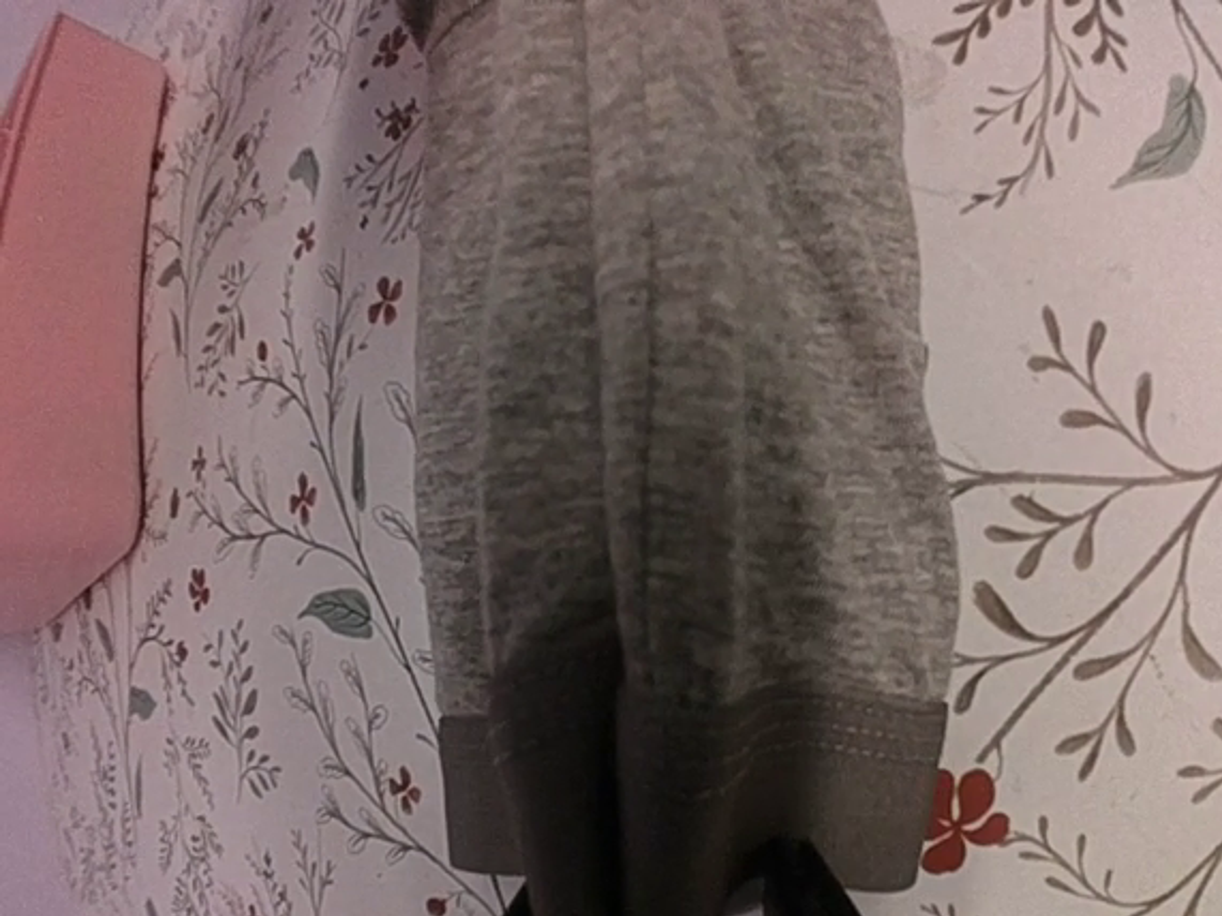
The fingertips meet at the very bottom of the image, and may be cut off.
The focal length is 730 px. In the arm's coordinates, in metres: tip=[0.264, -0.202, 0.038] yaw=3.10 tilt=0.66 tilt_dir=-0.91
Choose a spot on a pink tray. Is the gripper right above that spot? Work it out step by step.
Pink tray: pixel (88, 480)
Spot straight below the gripper: (681, 872)
Error right in the image ≈ -0.268 m
Error up in the image ≈ 0.068 m
Image right, in the arm's axes = (cos(yaw), sin(yaw)) = (cos(3.10), sin(3.10)) = (-0.999, 0.042)
Image up, in the arm's axes = (-sin(yaw), cos(yaw)) = (-0.042, -0.999)
Move = error right × image right + error up × image up = -0.268 × (-0.999, 0.042) + 0.068 × (-0.042, -0.999) = (0.265, -0.079) m
Goal = tip + move = (0.264, -0.202) + (0.265, -0.079) = (0.529, -0.281) m
Distance to move = √(0.265² + (-0.079)²) = 0.277 m
Lined up (within 0.02 m)? 0.277 ≥ 0.02, so no
